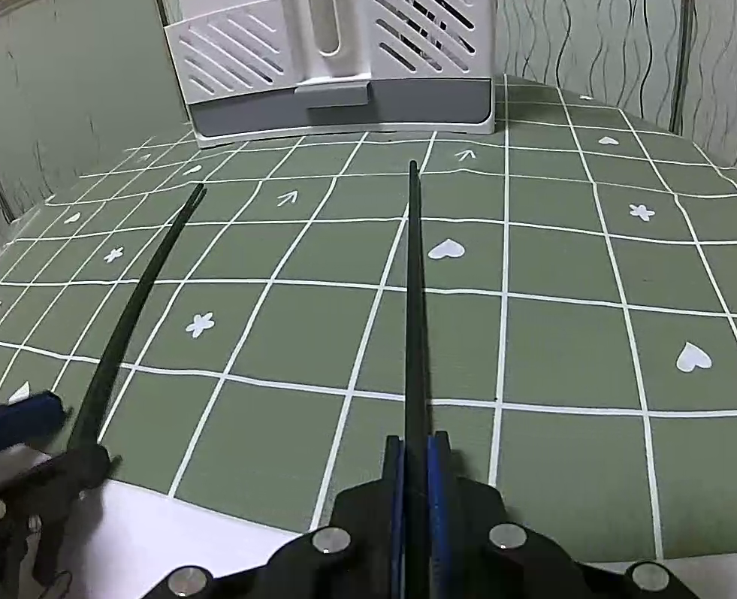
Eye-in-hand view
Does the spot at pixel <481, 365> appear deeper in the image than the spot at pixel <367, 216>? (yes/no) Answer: No.
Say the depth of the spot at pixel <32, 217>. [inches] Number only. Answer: 13.1
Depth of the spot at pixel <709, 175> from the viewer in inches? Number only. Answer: 8.9
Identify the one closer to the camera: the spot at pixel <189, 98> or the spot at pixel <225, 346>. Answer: spot at pixel <225, 346>
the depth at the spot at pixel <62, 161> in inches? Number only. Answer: 26.3
